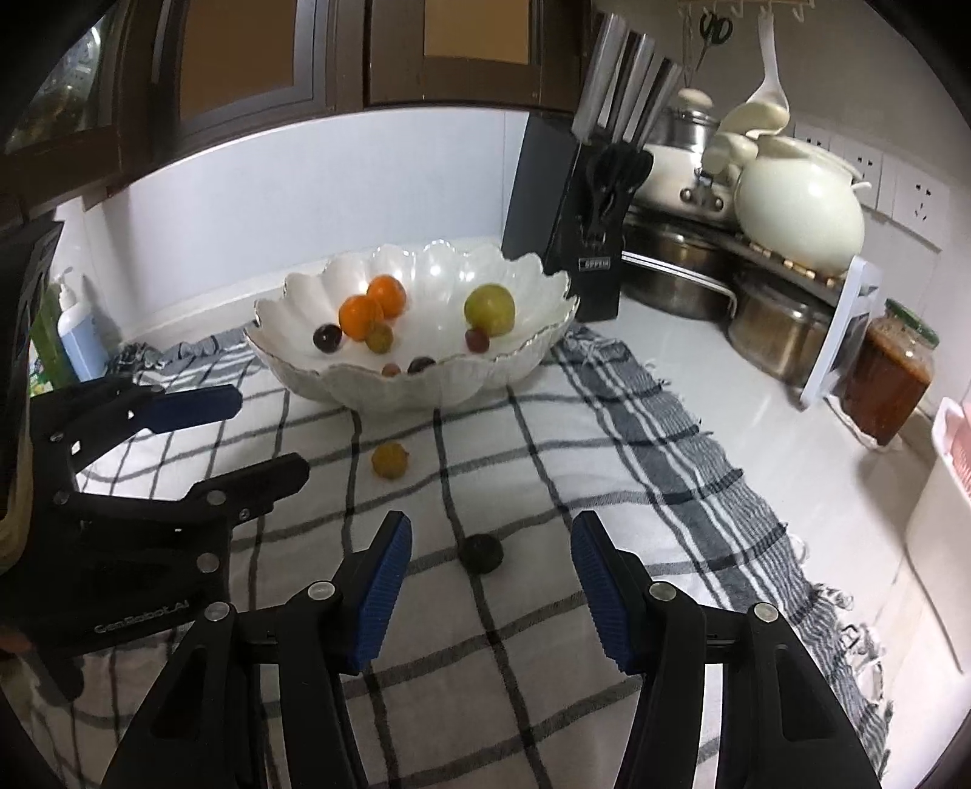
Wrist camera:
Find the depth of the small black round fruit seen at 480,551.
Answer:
It's roughly 6.9in from the lens.
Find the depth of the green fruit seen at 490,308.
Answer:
It's roughly 12.8in from the lens.
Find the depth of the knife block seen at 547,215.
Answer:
It's roughly 13.2in from the lens.
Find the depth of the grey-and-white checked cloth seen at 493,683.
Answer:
It's roughly 5.3in from the lens.
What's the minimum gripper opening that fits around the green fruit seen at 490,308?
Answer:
That'd be about 1.8in.
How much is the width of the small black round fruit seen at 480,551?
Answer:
Roughly 0.9in.
